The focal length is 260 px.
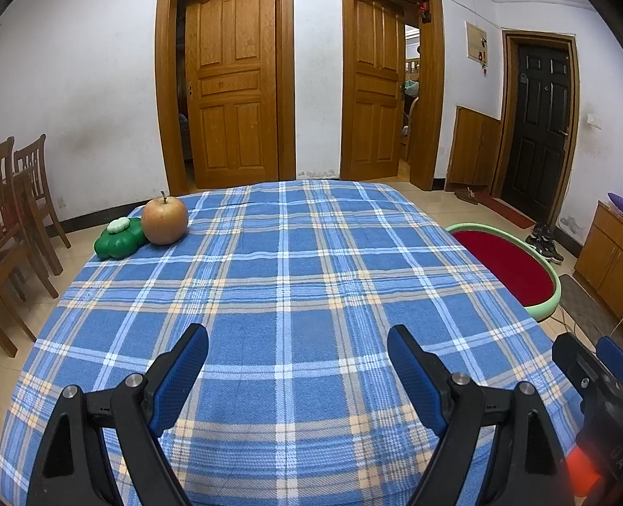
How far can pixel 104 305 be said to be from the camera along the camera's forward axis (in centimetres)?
20.5

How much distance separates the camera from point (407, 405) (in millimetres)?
144

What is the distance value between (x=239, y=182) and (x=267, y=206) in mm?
1874

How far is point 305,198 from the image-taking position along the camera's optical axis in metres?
0.440

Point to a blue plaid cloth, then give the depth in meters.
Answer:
[286,282], 0.256 meters

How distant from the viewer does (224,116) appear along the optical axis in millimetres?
1815

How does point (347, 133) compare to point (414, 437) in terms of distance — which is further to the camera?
point (347, 133)

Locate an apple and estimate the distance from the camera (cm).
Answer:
(164,220), 28.6 cm

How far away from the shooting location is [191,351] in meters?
0.087

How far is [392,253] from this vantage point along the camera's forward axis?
308mm

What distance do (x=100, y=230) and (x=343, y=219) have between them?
2.092m

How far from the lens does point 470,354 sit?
17.6cm

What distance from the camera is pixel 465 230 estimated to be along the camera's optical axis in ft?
1.387

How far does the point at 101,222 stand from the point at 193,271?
2139mm

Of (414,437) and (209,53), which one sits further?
(209,53)

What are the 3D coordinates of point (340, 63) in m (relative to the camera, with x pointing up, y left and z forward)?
(1.387, -0.231, 1.498)

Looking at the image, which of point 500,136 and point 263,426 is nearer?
point 263,426

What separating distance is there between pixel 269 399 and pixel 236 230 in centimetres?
25.0

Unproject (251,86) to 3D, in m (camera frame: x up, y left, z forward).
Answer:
(1.316, 0.457, 1.674)
